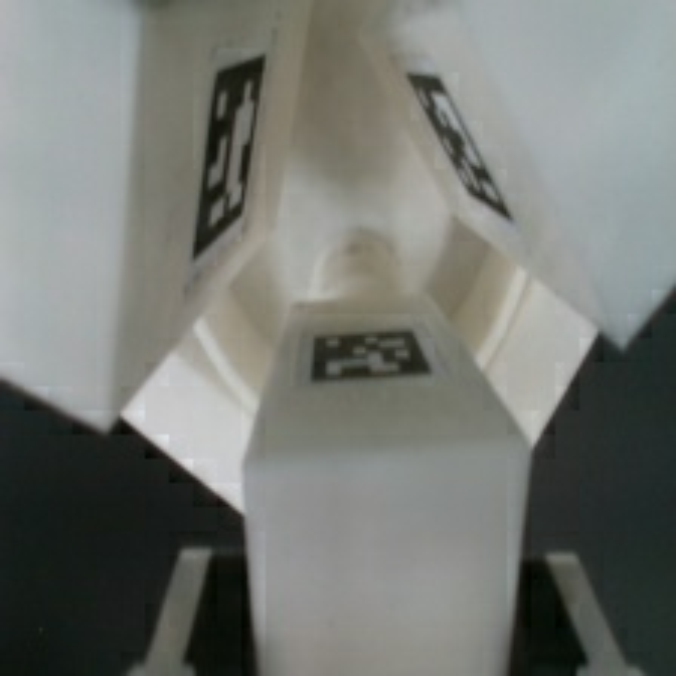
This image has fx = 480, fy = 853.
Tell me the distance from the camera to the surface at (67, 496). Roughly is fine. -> approx. 0.19 m
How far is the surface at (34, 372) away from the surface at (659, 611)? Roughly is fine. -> approx. 0.23 m
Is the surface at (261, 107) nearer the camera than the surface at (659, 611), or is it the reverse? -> the surface at (261, 107)
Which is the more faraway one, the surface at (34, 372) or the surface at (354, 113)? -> the surface at (354, 113)
